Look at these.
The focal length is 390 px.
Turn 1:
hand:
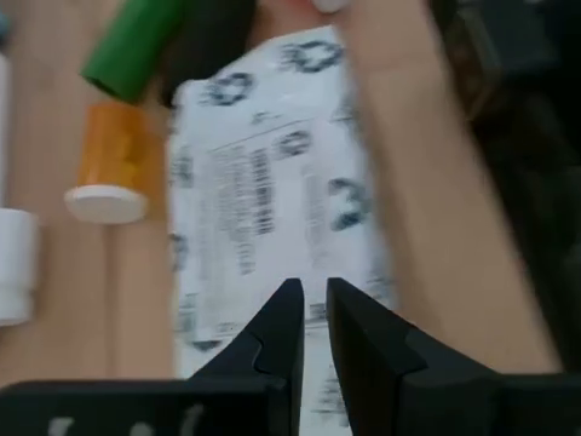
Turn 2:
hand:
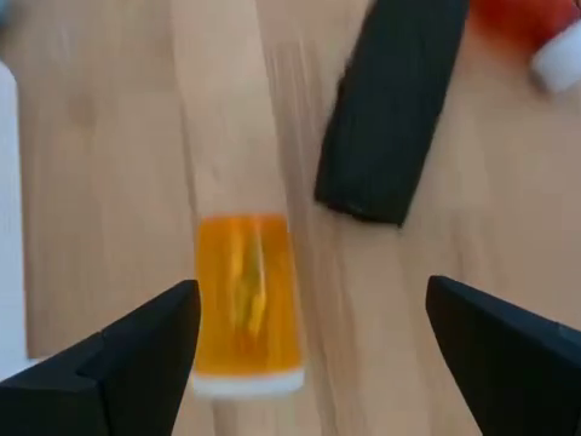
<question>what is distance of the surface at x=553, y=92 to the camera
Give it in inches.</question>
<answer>approximately 7.1 in</answer>
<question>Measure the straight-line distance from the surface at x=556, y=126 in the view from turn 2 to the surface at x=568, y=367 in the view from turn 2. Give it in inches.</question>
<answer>approximately 6.0 in</answer>
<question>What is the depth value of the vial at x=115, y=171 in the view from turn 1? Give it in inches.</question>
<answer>approximately 8.9 in</answer>
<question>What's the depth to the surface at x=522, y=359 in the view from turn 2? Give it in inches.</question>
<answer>approximately 2.8 in</answer>
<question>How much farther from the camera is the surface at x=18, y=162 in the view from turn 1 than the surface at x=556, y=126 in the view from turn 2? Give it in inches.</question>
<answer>4.1 in</answer>
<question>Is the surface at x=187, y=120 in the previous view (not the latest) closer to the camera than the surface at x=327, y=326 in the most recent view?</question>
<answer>no</answer>
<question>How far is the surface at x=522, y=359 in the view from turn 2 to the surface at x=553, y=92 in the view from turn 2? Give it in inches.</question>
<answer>approximately 6.1 in</answer>
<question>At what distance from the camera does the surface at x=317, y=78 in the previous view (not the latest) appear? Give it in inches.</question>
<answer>approximately 7.5 in</answer>
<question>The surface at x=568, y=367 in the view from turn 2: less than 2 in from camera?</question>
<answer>no</answer>
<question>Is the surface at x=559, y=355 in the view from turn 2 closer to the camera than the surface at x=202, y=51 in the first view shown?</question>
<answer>yes</answer>
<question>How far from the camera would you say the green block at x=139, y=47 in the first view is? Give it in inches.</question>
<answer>approximately 10.1 in</answer>
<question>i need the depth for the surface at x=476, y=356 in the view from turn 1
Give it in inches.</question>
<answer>approximately 7.3 in</answer>
